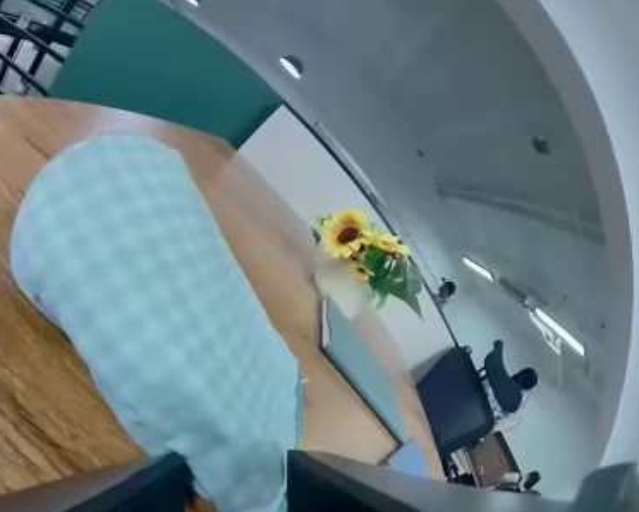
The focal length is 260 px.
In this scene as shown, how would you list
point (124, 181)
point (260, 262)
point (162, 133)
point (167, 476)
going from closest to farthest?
point (167, 476) → point (124, 181) → point (260, 262) → point (162, 133)

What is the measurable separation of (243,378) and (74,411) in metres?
0.07

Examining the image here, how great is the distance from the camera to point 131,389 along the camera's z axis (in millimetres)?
61

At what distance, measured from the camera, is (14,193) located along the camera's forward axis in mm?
84

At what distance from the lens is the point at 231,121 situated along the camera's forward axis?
77.5 cm

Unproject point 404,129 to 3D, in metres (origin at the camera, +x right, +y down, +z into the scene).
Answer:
(1.780, -2.569, 5.428)

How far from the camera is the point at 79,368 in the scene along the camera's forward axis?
6.6 centimetres

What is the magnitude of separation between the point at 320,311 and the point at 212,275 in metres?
0.29

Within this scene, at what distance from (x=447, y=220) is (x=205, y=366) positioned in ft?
21.61

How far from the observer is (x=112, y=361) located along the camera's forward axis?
0.196 feet

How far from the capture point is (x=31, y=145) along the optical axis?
11.5cm

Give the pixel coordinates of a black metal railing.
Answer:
(18,19)

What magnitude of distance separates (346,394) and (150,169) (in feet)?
0.94

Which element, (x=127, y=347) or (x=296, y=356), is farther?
(x=296, y=356)

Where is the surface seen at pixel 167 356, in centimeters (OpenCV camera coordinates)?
(-4.9, 3.2, 7.0)

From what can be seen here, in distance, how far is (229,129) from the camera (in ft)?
2.57

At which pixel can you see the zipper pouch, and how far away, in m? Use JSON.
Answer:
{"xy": [162, 320], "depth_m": 0.074}

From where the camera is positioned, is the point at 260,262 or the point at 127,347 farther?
the point at 260,262

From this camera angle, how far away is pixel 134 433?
0.07m
